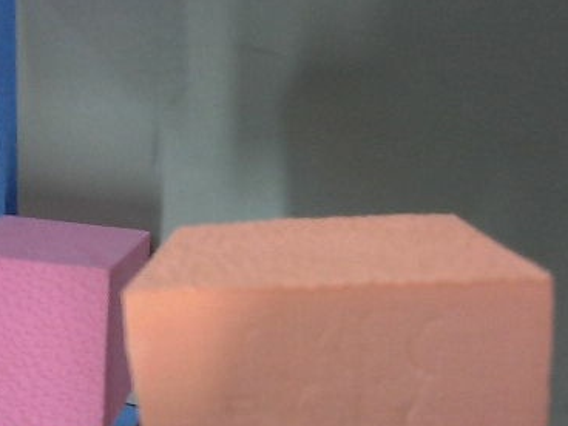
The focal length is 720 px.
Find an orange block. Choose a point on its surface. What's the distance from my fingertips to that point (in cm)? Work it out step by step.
Where the fingertips would meet: at (326, 390), depth ≈ 15.9 cm
Orange block: at (343, 372), depth ≈ 10.1 cm
Forward = object depth − fingertip depth = 10.1 − 15.9 = -5.8 cm
Right of the fingertips ≈ -0.2 cm
Down from the fingertips ≈ -1.7 cm
Straight-line distance = √(forward² + right² + down²) = √((-5.8)² + (-0.2)² + (-1.7)²) = 6.0 cm
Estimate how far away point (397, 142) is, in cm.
26.7
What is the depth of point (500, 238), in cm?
27.3
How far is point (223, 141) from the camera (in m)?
0.272
